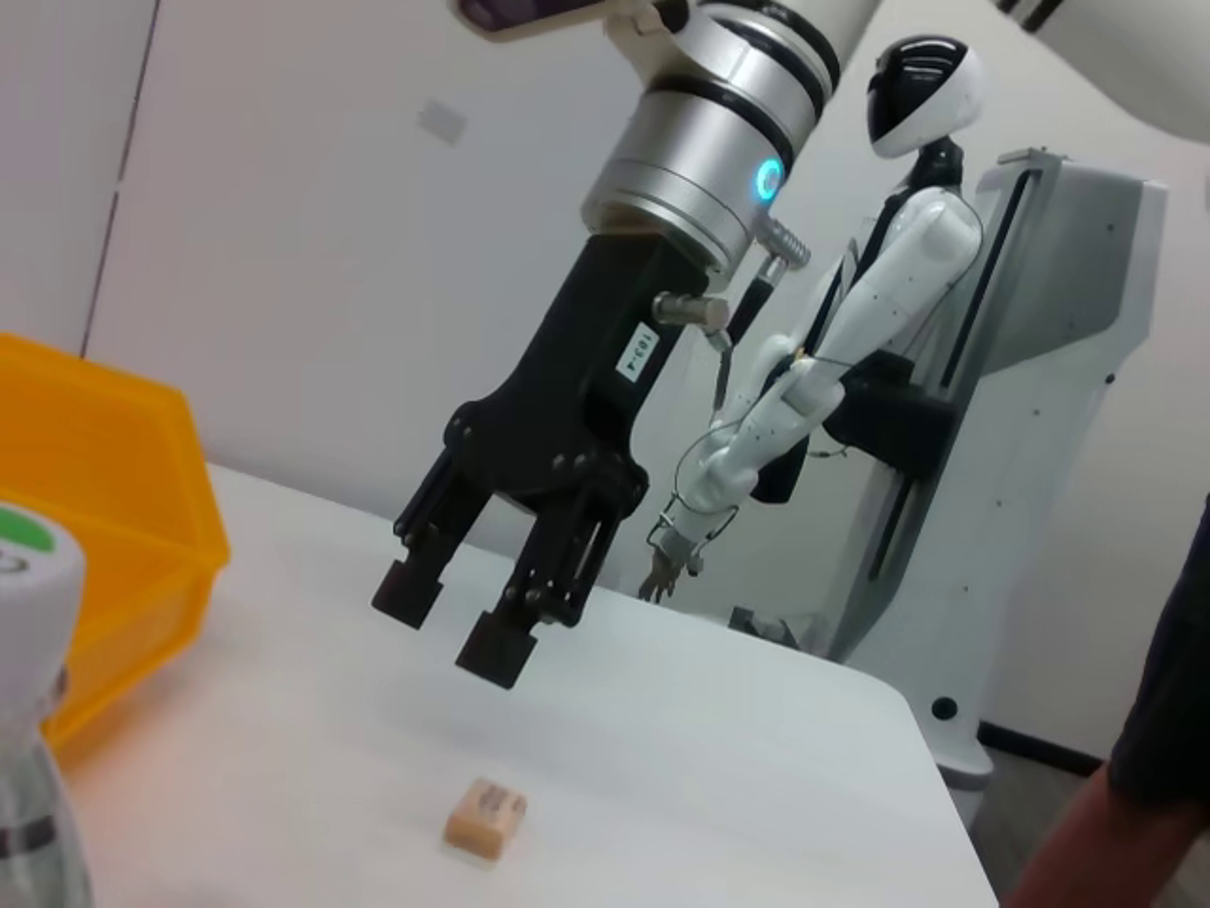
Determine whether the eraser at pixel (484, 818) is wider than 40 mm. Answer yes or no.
no

